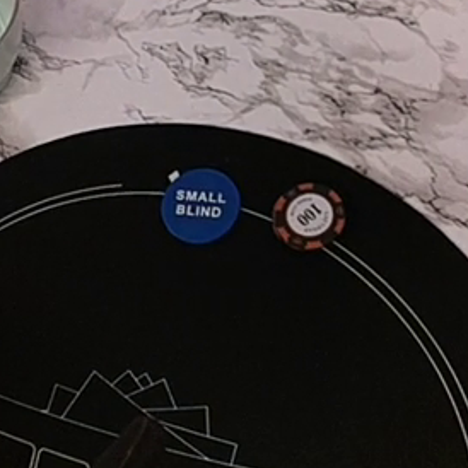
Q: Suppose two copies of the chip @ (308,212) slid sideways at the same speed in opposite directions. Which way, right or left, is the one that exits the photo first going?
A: Right.
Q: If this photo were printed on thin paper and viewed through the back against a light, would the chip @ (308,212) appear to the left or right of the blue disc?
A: Left.
